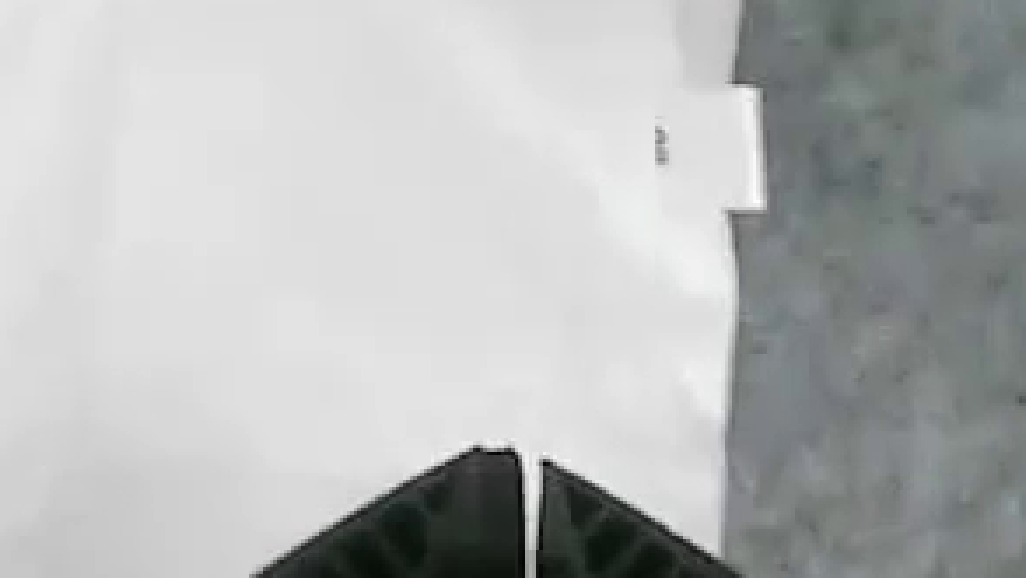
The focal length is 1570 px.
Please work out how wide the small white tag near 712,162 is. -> 1.5 cm
